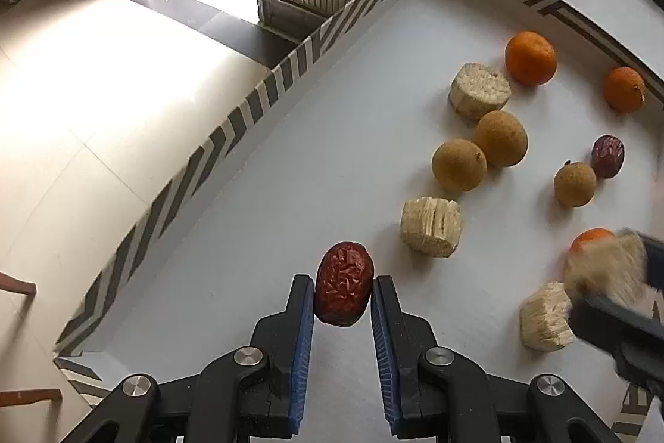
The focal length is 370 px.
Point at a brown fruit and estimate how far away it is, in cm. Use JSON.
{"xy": [458, 165], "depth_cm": 15.6}
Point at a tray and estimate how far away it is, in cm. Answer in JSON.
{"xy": [356, 111], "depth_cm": 18.5}
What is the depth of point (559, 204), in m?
0.17
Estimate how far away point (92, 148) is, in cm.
103.0
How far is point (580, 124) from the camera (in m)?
0.20
